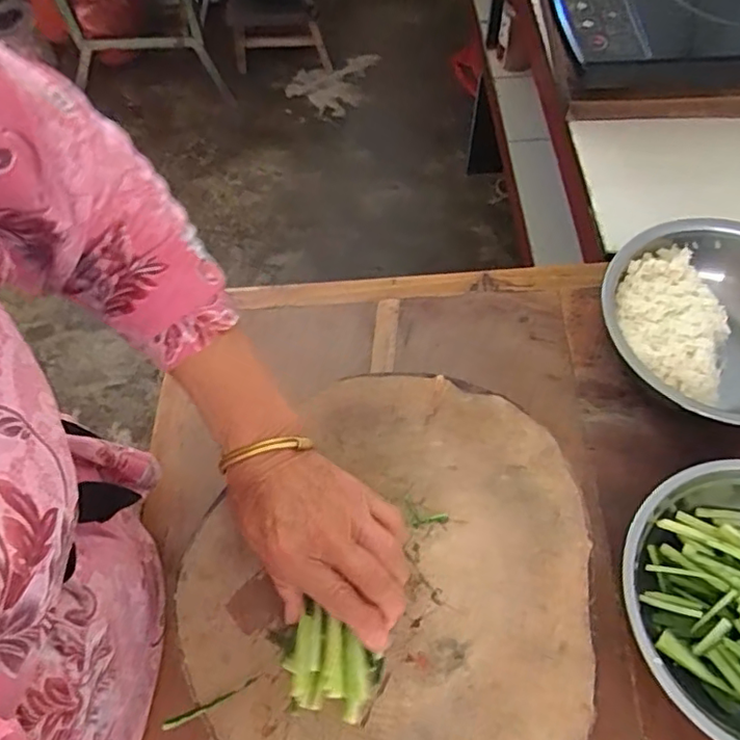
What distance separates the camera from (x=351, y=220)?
5.170ft

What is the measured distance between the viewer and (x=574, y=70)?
26.20 inches

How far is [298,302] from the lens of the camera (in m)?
0.620

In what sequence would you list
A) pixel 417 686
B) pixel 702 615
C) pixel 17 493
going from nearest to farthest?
pixel 17 493 → pixel 417 686 → pixel 702 615

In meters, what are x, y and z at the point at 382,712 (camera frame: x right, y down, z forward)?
(0.008, 0.205, 0.357)

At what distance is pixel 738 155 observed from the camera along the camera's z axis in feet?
2.354

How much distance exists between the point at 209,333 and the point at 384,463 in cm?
15.3

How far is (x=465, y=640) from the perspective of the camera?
1.221ft

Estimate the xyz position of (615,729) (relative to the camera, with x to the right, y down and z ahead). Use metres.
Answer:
(0.174, 0.254, 0.422)

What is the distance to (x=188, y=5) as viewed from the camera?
1.690m

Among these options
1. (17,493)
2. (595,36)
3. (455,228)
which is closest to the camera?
(17,493)

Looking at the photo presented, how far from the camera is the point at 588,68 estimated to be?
0.641 meters

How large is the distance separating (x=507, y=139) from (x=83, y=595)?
1.176 metres

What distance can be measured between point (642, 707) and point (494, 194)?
1355 millimetres

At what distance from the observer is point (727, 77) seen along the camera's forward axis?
0.649m

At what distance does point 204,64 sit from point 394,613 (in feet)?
5.790

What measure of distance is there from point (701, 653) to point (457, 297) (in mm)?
363

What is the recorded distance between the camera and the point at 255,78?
1837 millimetres

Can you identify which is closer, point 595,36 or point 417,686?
point 417,686

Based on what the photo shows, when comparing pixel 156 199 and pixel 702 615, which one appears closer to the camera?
pixel 156 199

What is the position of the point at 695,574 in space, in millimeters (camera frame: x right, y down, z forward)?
(246, 155, 455)

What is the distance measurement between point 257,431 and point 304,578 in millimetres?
93

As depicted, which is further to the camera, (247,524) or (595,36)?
(595,36)
